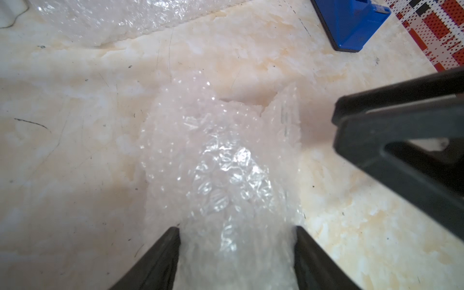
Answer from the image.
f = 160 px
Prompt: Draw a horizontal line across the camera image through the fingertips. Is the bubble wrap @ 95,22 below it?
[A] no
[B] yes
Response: [A]

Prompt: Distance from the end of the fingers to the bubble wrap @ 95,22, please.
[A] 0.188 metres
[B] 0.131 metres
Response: [A]

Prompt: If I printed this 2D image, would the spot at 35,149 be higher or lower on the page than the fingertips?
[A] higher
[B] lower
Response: [A]

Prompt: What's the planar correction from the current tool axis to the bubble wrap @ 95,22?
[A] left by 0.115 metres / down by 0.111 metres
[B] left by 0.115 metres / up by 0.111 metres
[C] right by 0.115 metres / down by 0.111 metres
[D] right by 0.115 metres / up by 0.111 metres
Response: [B]

